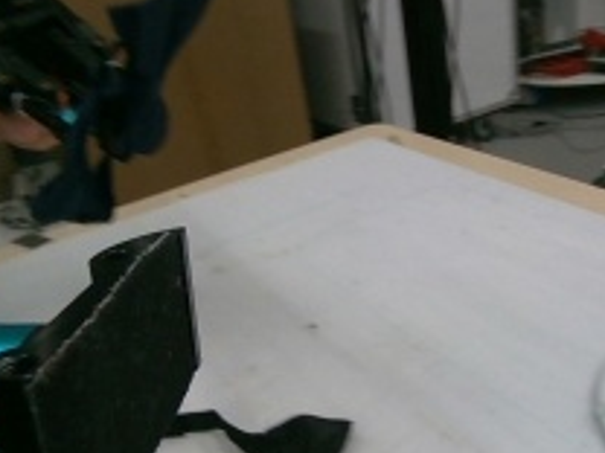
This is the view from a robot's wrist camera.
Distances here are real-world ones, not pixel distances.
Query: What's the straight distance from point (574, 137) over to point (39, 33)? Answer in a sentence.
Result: My estimate is 2.471m.
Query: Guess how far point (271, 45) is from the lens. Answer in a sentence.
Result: It's 2.148m away.
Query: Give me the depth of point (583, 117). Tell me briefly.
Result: Somewhere near 2.679m.
